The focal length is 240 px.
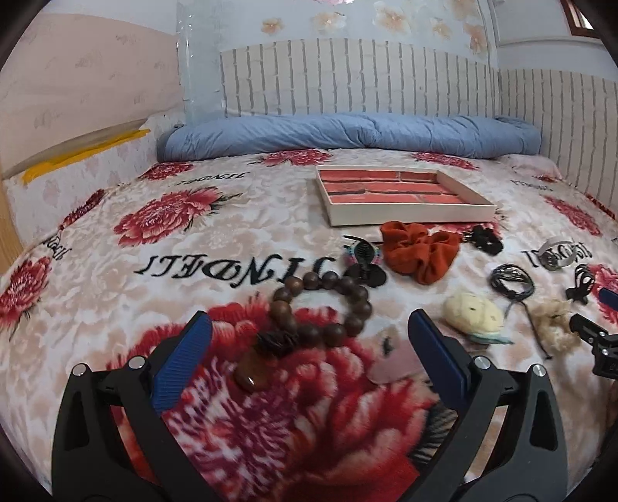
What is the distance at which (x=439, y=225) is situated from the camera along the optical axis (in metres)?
0.357

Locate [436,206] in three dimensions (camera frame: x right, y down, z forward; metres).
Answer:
(0.203, -0.064, 0.339)

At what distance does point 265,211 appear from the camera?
421 millimetres

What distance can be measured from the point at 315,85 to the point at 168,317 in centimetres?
136.5

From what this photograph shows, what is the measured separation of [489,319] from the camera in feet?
0.462

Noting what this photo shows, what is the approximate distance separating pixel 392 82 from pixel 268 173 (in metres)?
1.066

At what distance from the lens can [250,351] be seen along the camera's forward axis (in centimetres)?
16.8

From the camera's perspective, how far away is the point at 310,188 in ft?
1.625

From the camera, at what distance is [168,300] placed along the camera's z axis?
230 mm

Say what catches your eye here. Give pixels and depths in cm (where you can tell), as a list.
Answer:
- rolled blue quilt (348, 135): 89.7 cm
- shallow white tray (410, 216): 34.9 cm
- brown wooden bead bracelet (325, 305)

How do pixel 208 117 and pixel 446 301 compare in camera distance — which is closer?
pixel 446 301

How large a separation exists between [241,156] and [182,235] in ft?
2.102

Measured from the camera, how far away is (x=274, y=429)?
4.66 inches

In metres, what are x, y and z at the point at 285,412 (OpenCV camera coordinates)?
(-0.015, 0.110, 0.130)

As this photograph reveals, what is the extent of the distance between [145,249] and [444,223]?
1.663ft

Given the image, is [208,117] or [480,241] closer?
[480,241]

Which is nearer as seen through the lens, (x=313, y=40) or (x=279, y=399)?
(x=279, y=399)

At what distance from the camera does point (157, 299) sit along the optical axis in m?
0.230
